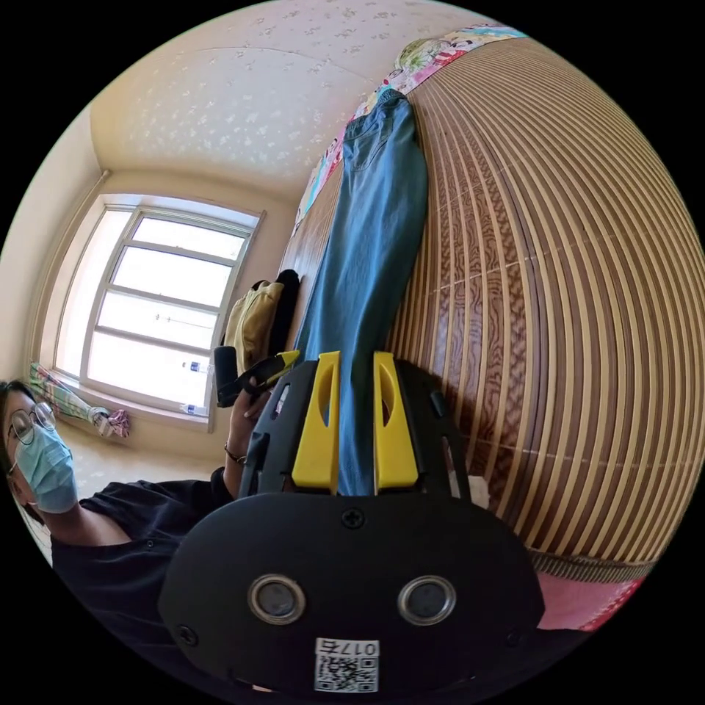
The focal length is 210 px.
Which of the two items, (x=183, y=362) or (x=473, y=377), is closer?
(x=473, y=377)

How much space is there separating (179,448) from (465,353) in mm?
1935

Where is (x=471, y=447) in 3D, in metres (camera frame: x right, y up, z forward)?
(0.064, -0.047, 0.095)

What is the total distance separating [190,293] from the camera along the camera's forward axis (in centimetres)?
139.7

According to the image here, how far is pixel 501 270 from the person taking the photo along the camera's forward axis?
0.313 ft

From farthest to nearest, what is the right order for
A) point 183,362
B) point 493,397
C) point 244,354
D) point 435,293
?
point 183,362
point 244,354
point 435,293
point 493,397

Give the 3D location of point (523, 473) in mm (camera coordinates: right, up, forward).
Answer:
(78, -52, 67)

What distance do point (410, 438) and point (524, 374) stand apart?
66 mm

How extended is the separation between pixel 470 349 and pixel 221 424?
1.745 metres

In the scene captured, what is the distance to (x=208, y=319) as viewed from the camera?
1.480 meters

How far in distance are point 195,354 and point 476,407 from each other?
1.890m

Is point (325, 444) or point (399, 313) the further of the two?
point (399, 313)

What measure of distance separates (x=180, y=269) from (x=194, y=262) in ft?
0.493

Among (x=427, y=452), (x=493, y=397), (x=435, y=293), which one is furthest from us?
(x=435, y=293)

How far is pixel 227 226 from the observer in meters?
1.488

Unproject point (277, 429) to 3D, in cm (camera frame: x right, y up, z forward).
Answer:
(-2.9, -2.7, 7.3)

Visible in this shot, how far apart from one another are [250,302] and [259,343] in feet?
0.549

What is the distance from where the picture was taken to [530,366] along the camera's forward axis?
0.254ft

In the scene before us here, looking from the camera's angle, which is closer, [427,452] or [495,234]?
[427,452]

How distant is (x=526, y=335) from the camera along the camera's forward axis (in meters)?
0.081

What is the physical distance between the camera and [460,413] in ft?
0.353

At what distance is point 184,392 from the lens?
1.339 m

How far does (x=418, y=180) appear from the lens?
16.0 cm
